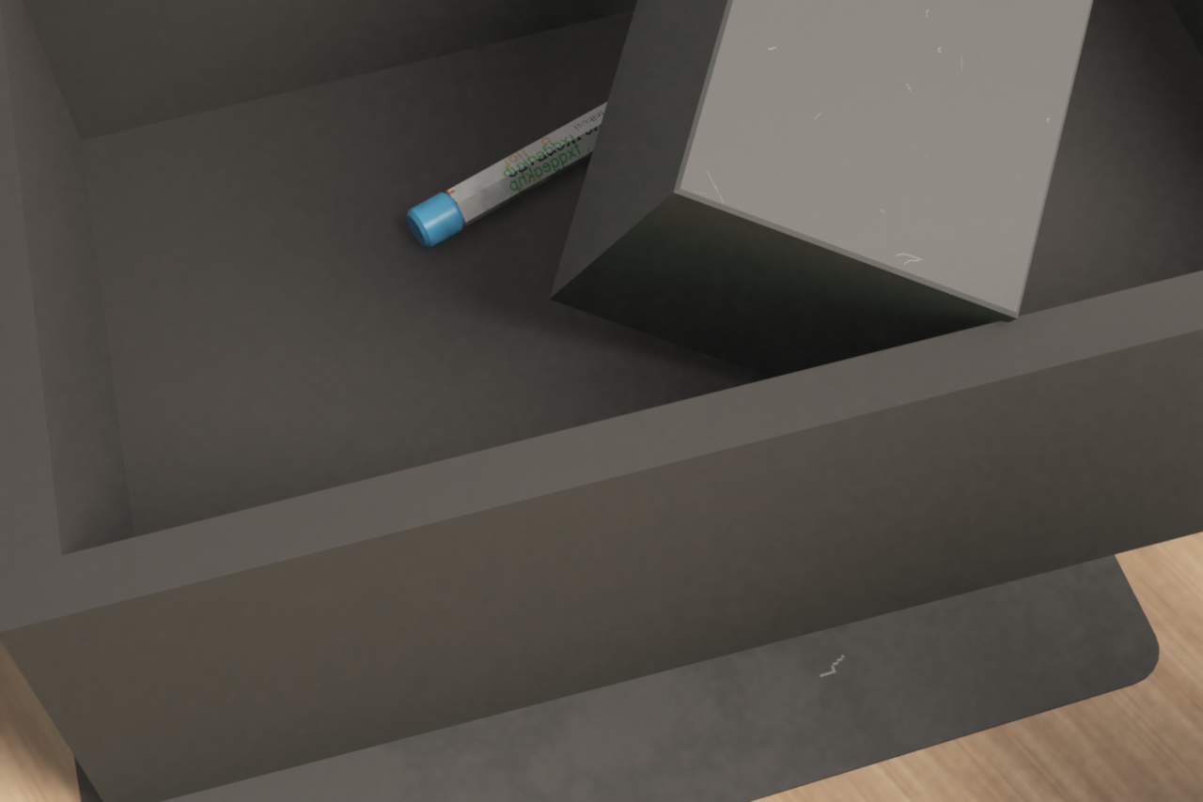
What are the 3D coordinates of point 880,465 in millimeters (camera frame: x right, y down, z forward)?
(52, 12, 405)

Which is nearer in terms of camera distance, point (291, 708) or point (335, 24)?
point (291, 708)

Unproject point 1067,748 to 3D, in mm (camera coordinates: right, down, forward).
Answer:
(93, 70, 431)

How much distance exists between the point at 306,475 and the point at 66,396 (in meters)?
0.066

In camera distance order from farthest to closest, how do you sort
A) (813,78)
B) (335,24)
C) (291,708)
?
(335,24), (291,708), (813,78)

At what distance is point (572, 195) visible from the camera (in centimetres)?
52.2

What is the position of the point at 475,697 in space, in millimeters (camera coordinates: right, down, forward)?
(-26, 60, 437)

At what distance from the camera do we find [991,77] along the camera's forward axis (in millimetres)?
402

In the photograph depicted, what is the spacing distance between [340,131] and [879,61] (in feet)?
0.610

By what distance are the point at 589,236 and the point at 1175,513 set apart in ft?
0.440

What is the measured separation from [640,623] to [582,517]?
43mm

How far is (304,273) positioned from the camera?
1.690ft

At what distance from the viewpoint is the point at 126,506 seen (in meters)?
0.474

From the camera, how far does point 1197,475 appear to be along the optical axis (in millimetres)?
437

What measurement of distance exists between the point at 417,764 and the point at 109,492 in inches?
3.46

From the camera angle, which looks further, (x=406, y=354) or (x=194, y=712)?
(x=406, y=354)

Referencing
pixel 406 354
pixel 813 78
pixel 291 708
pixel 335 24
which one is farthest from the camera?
pixel 335 24

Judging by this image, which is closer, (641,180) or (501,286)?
(641,180)

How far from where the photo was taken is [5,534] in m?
0.391

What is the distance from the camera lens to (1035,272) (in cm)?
49.6

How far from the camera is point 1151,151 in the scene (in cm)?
51.5

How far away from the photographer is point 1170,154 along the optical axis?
0.514m

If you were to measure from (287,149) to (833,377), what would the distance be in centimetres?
19.7
